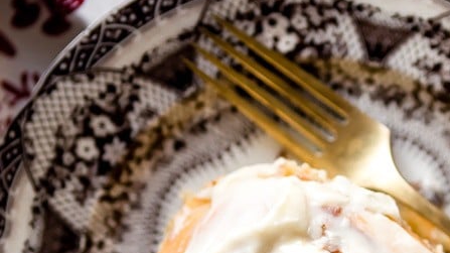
The true width of the fork tines is 2 centimeters.
The scene depth at the fork tines is 40 centimeters.
Taking its longest dimension, the fork tines measure about 5 centimeters.
